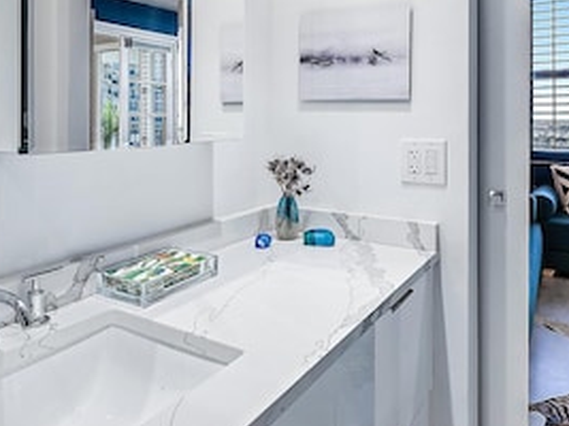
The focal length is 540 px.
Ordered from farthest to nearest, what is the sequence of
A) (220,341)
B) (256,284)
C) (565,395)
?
(565,395)
(256,284)
(220,341)

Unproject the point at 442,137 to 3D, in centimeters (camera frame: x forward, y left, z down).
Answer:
(156, -44, -23)

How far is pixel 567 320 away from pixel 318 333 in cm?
294

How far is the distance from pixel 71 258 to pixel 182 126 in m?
0.41

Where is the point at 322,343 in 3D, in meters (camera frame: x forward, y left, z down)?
(1.01, -0.06, 0.22)

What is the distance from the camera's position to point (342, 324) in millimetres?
1096

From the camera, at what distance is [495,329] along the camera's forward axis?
1726 mm

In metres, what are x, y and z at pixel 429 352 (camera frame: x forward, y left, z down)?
(1.61, -0.39, 0.37)

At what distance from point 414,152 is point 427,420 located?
74 centimetres

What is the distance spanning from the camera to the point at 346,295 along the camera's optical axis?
1.28 metres

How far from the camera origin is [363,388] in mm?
1164

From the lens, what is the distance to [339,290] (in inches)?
51.7

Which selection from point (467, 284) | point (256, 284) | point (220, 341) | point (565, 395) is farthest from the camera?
point (565, 395)

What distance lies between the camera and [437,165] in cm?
158

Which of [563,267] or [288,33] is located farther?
[563,267]

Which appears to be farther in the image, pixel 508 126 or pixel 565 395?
pixel 565 395

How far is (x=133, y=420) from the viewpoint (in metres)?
1.03

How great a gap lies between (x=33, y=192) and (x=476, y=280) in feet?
4.10

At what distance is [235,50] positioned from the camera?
1.57 m

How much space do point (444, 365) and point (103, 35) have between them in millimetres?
1305

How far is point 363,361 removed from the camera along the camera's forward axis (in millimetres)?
1155

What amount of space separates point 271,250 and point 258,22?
0.74m
